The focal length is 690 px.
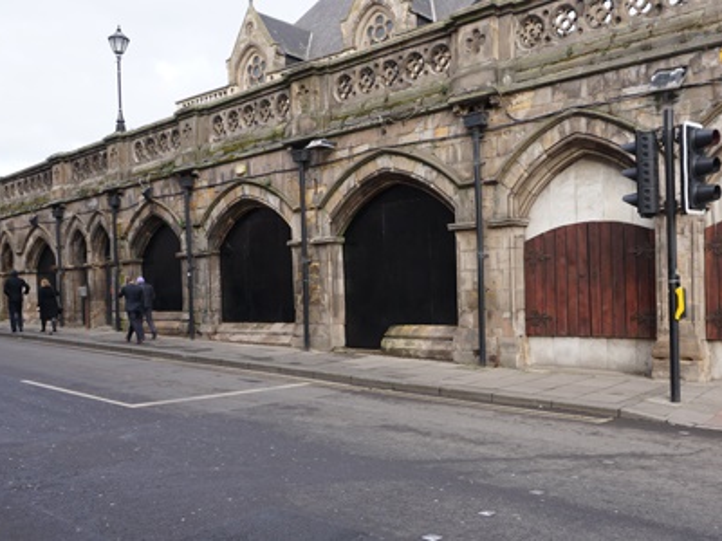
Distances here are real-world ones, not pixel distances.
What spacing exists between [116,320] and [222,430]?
1387 centimetres

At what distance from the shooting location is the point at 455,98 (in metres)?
11.1

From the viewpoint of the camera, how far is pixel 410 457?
6.00 metres

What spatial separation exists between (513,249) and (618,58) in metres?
3.23

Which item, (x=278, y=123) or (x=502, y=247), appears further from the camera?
(x=278, y=123)

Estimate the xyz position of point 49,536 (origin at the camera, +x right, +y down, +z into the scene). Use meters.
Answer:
(-1.93, 1.65, 4.43)

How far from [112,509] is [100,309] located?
17.6 meters

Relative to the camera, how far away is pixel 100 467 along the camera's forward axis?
5953mm

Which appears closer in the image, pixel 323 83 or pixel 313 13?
pixel 323 83

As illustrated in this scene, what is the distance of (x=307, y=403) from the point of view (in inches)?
349

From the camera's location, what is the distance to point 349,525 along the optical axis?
434 centimetres

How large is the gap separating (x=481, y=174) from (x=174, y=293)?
34.4ft

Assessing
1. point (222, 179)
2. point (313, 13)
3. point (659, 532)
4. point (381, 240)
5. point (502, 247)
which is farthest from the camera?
point (313, 13)

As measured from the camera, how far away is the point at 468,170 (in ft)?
37.2

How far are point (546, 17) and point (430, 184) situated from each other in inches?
128

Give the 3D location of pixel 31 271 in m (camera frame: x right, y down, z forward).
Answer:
(-11.62, 0.03, 25.32)

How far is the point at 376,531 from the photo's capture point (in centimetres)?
424

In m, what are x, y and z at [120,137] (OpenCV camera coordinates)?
(-6.76, -3.74, 19.97)

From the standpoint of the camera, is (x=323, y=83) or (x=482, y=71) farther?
(x=323, y=83)

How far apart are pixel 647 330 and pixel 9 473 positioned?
26.2ft

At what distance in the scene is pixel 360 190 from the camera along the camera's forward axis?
43.6ft

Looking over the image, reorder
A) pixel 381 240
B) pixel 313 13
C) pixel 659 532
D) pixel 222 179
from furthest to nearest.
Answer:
1. pixel 313 13
2. pixel 222 179
3. pixel 381 240
4. pixel 659 532

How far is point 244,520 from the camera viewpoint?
4532 millimetres
